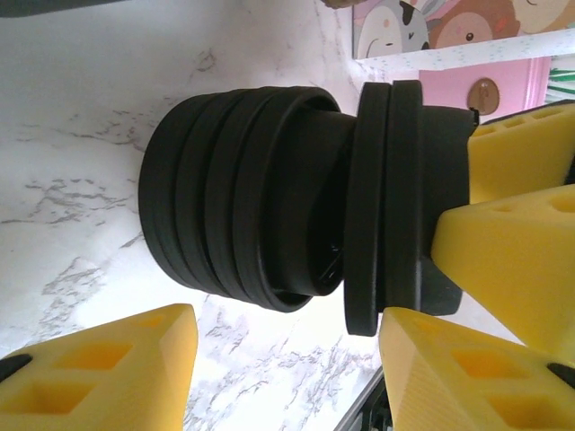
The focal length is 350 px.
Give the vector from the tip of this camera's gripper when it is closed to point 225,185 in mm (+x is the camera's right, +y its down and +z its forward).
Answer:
(-20, -39, 15)

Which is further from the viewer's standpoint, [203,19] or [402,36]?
[402,36]

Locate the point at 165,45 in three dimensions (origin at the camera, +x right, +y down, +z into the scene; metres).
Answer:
(-0.046, -0.064, 0.132)

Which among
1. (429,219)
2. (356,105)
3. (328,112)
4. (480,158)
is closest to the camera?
(429,219)

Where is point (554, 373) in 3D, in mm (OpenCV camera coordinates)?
(46, 28, 60)

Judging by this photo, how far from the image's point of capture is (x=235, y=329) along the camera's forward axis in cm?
18.6

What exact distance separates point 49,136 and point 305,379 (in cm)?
23.8

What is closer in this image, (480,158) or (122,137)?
(122,137)

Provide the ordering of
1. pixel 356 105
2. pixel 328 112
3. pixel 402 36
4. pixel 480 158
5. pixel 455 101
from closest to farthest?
pixel 328 112 < pixel 480 158 < pixel 402 36 < pixel 356 105 < pixel 455 101

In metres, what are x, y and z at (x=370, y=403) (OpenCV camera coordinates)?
(0.102, 0.229, 0.422)

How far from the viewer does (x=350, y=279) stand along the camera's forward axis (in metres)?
0.093

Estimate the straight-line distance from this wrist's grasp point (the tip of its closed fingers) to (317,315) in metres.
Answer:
0.189

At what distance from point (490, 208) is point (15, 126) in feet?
0.406

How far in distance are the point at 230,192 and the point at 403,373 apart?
0.068 metres

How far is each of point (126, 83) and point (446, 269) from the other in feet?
0.383

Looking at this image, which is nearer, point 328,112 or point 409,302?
point 409,302

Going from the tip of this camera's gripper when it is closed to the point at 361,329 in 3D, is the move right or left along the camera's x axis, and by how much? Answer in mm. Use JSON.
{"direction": "right", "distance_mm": 21}

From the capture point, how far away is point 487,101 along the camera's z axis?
1.579 feet

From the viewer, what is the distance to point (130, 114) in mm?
122

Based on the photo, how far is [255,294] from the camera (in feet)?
0.375

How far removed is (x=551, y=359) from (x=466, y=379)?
2.0 centimetres

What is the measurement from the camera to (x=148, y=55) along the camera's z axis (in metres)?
0.126

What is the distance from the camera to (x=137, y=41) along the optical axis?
0.122 meters

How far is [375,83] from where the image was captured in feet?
0.349

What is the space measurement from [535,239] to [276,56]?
0.165 m

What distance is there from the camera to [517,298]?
76 mm

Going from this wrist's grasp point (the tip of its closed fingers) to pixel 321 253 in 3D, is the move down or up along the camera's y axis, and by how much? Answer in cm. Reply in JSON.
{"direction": "up", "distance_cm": 1.8}
